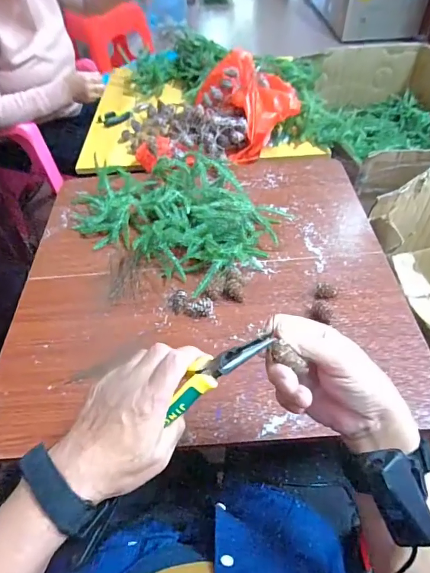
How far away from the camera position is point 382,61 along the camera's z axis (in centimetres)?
130.8

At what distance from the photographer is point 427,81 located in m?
1.345

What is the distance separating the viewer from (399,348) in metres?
0.530

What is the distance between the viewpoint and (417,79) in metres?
1.360

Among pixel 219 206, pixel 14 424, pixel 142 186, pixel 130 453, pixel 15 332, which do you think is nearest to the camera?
pixel 130 453

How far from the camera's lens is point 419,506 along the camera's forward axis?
289 mm

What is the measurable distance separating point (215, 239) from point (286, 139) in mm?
439

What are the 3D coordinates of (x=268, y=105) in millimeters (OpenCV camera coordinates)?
(112, -384, 845)

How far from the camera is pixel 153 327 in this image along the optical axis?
0.571m

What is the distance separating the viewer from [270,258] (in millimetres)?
649

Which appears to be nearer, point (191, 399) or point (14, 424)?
point (191, 399)

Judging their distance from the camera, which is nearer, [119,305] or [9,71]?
[119,305]

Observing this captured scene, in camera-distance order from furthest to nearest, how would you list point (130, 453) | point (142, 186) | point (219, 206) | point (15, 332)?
point (142, 186), point (219, 206), point (15, 332), point (130, 453)

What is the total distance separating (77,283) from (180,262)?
0.165m

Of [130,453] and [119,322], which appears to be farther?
[119,322]

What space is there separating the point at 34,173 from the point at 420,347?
3.894 ft

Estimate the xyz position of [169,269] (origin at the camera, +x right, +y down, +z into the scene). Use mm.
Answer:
(-73, -28, 631)

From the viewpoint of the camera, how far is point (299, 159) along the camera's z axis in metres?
0.843

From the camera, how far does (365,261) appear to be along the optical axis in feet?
2.061

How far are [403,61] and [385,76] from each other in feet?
0.217

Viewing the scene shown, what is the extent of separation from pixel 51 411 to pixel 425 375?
1.546 feet

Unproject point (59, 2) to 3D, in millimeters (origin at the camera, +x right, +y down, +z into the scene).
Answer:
(-461, -841, 1179)

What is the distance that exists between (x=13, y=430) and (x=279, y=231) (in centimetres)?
49.1
